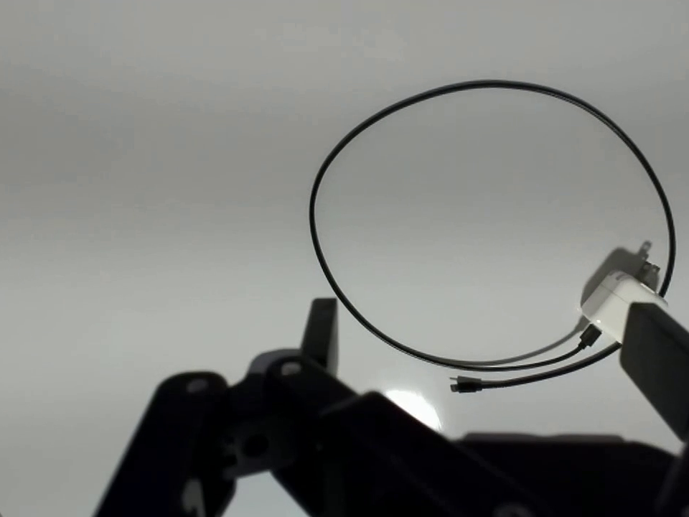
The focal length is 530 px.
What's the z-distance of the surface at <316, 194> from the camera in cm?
41.5 centimeters from the camera.
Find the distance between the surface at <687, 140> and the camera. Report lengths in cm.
It's 37.8 centimeters away.
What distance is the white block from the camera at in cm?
Approximately 38.0 centimeters.
